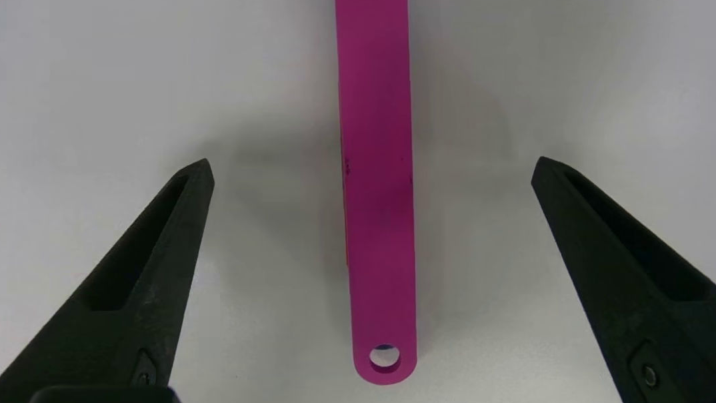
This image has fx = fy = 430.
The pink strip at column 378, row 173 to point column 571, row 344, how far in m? 0.094 m
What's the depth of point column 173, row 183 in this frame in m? 0.105 m
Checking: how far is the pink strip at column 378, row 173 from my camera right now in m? 0.114 m
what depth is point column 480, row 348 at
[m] 0.148 m
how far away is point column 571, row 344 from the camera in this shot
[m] 0.148 m
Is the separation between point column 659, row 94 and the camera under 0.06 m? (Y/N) N
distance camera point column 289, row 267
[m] 0.141 m
